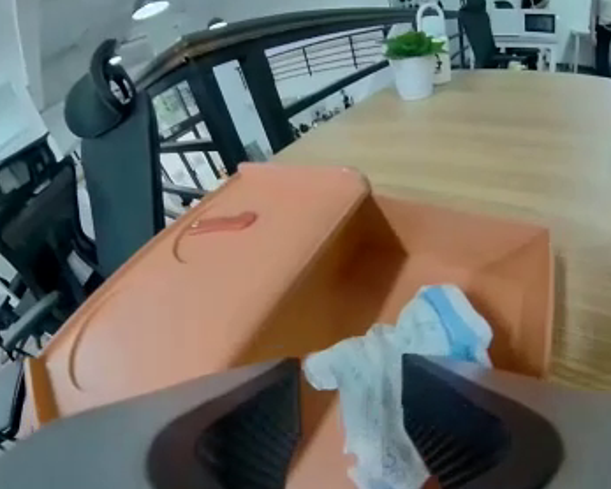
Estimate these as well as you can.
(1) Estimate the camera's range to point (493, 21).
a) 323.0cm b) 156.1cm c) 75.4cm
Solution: b
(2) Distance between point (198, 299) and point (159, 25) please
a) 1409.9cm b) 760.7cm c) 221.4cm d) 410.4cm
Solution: b
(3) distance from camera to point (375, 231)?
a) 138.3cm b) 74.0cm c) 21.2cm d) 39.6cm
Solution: c
